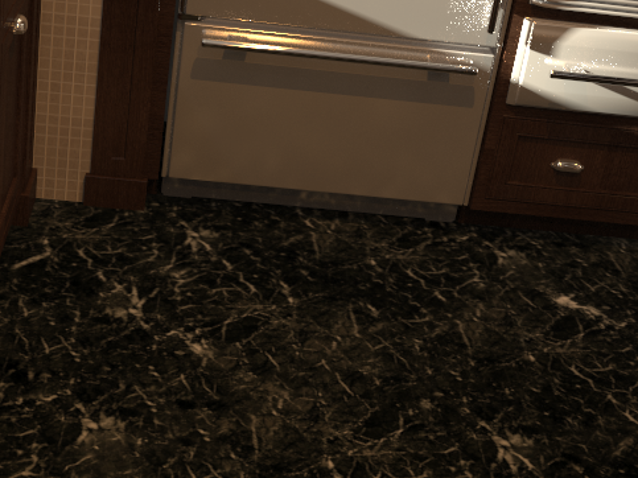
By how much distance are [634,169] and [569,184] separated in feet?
0.63

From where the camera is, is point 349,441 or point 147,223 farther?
point 147,223

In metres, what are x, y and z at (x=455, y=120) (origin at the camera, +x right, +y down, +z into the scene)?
(0.39, -0.34, 3.35)

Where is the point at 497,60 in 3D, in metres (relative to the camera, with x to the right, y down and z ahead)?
(0.50, -0.51, 3.29)

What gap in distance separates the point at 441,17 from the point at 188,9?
2.29ft

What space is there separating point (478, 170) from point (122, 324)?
1.19 metres

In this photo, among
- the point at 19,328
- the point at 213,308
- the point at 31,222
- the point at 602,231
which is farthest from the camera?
the point at 602,231

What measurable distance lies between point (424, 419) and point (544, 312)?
0.67 m

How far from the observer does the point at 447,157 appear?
3.40 meters

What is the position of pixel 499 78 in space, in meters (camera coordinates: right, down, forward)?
(0.51, -0.45, 3.30)

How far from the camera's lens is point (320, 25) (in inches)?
125

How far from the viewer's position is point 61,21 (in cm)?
311

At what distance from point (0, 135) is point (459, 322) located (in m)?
1.27

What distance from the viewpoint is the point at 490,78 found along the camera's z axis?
3320 mm

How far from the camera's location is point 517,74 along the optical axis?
3.29 meters

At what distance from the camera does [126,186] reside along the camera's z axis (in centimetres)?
334

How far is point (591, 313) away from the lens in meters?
3.25

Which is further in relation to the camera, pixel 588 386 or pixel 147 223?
pixel 147 223

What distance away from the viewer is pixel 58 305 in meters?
2.88

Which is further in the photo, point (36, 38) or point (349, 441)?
point (36, 38)

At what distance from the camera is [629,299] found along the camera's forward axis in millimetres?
3354

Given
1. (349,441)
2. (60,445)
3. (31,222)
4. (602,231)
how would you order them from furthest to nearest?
(602,231), (31,222), (349,441), (60,445)

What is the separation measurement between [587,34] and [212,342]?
1.35 meters
